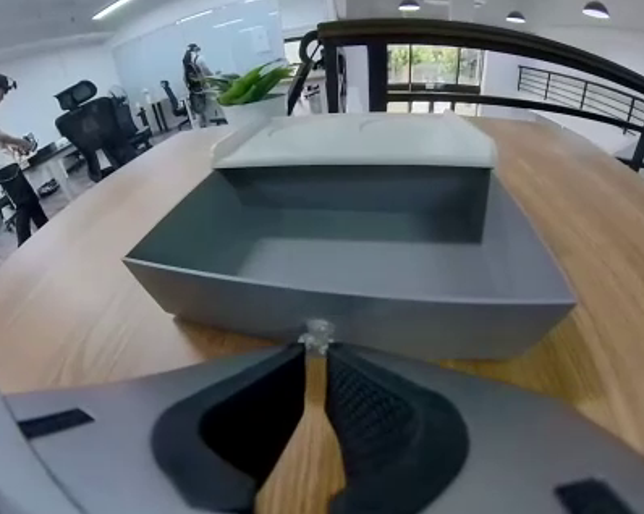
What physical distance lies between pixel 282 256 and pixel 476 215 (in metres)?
0.179

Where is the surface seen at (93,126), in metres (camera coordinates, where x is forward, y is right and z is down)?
(1.210, -1.692, -0.903)

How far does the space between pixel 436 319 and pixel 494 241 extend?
10.9 cm

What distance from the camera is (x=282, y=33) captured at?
3.377 meters

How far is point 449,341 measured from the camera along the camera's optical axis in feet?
0.405

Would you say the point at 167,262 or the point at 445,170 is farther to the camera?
the point at 445,170

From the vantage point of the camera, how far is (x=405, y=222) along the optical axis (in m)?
0.222

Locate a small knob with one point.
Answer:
[314,333]

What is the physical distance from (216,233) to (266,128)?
14.7 centimetres

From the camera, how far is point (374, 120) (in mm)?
256

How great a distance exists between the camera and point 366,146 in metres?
0.200

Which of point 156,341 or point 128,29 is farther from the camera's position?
point 128,29

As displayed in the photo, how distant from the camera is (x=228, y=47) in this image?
346.1 centimetres

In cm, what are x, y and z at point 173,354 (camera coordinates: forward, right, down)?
(14.6, -9.8, 6.9)

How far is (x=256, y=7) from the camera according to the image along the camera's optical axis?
297.9cm

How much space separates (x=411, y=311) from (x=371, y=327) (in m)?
0.022

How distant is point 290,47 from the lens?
361.5 cm

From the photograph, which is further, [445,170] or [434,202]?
[434,202]
